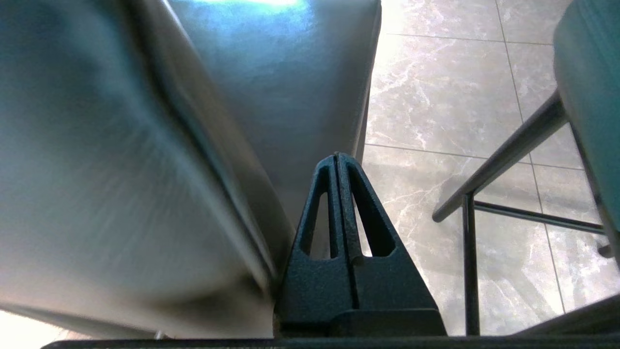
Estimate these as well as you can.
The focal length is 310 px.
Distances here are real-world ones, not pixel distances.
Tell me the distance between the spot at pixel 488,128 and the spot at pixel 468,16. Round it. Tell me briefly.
Around 67 cm, point to point.
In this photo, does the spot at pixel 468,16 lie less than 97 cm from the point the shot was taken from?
nope
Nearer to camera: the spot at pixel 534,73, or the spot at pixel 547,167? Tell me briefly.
The nearer one is the spot at pixel 547,167.
